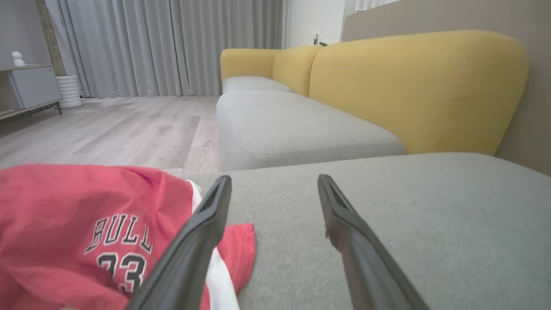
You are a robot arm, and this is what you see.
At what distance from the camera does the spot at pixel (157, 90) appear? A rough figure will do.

3.2 m

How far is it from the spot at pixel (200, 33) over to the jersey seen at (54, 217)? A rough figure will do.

3.6 m

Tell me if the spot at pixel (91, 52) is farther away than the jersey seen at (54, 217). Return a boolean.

true

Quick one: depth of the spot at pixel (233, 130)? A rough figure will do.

0.8 m

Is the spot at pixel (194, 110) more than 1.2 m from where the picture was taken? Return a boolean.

true

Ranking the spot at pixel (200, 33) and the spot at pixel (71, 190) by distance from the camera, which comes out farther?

the spot at pixel (200, 33)

